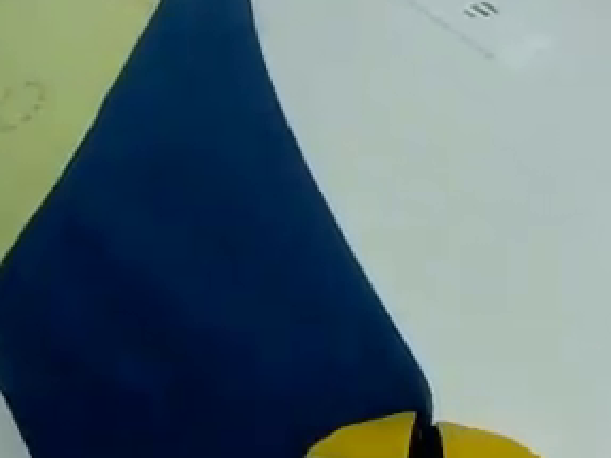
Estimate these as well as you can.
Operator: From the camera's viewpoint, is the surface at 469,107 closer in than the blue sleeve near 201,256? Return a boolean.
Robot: False
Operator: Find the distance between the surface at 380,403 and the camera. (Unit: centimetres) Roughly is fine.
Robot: Estimated at 12 centimetres.
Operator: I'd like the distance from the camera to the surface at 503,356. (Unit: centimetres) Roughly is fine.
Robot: I'd estimate 13 centimetres.
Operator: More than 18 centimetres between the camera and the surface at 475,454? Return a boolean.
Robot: False
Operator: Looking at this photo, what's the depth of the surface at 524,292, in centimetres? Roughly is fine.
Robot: 14 centimetres from the camera.
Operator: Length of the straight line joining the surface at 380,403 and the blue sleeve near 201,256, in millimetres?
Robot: Somewhere around 71 millimetres.
